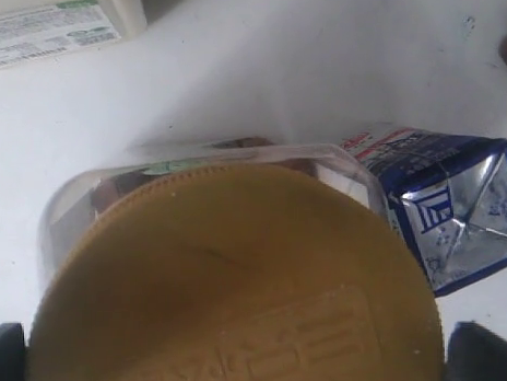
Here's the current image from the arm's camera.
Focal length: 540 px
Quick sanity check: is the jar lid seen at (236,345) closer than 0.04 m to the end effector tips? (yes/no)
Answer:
yes
